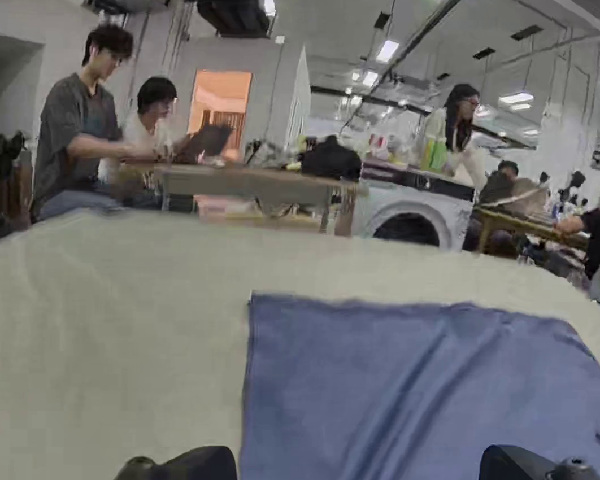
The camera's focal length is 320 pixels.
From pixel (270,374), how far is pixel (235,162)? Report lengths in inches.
48.4 inches.
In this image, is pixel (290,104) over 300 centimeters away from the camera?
Yes.
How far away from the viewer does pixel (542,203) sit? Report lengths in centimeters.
142.2 centimeters.
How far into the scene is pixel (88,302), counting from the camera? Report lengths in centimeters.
43.2 centimeters.
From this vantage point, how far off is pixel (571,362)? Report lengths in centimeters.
37.2 centimeters.
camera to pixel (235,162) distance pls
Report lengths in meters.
1.426 meters.
